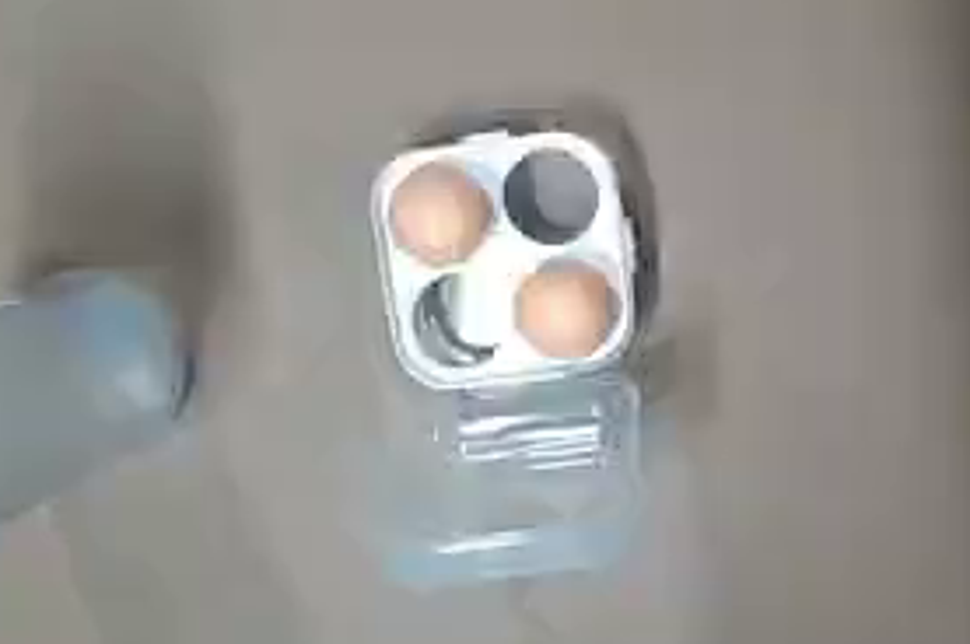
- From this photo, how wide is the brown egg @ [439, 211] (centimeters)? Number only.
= 4.1
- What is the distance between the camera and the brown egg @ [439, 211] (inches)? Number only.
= 21.9
